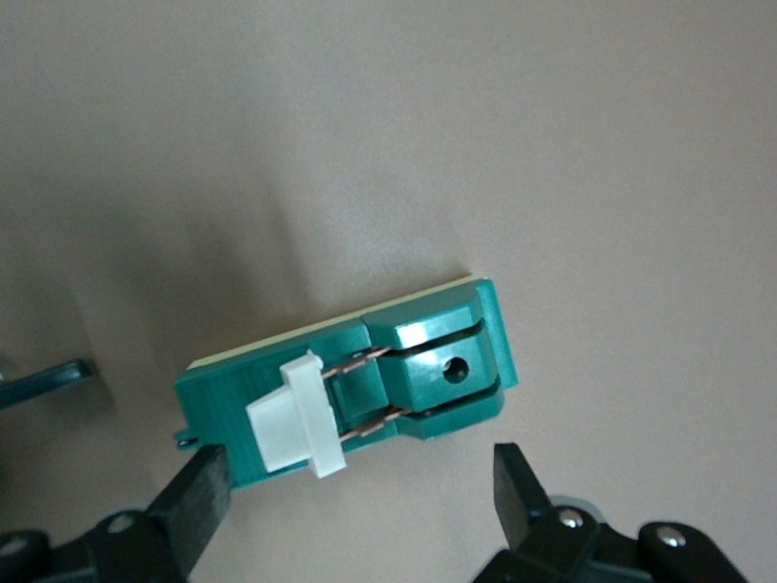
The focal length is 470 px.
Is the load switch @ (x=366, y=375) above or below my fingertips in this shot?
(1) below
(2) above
2
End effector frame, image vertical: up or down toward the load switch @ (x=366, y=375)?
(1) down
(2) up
2
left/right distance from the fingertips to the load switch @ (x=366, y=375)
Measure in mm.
right by 2 millimetres
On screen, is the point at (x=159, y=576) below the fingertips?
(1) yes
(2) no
1
